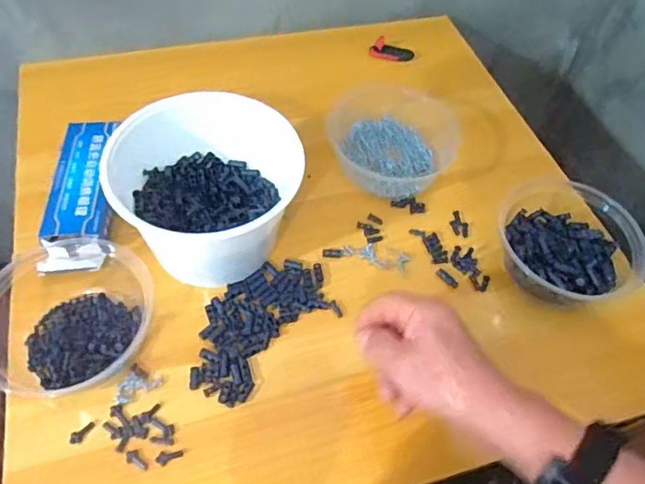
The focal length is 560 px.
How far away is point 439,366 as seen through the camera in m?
0.376

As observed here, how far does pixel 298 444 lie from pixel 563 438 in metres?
0.201

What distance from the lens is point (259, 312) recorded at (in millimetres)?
510

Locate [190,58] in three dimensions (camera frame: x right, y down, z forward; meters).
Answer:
(-0.180, -0.250, 0.741)

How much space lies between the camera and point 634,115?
2.831 ft

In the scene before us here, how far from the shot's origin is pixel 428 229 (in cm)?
58.0

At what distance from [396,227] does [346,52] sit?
295mm

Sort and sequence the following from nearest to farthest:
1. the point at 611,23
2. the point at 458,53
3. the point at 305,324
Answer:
the point at 305,324
the point at 458,53
the point at 611,23

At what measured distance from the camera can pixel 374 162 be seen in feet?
2.043

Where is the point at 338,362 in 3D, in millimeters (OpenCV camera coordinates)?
(14, 105, 493)

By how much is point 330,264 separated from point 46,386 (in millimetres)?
267

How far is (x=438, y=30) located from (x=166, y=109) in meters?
0.439

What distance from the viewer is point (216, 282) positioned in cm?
52.4

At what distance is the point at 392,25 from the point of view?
754mm

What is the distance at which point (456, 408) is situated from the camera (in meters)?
0.362

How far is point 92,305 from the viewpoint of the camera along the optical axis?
498mm

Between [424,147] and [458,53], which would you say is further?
[458,53]

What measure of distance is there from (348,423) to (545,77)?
0.725m

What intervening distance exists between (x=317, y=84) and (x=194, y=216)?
32.0cm

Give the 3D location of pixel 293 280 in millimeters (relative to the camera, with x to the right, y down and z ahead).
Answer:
(-28, 36, 531)

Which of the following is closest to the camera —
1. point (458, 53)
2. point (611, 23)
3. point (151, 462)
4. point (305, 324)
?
point (151, 462)

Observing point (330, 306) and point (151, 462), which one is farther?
point (330, 306)

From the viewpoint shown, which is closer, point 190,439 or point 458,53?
point 190,439
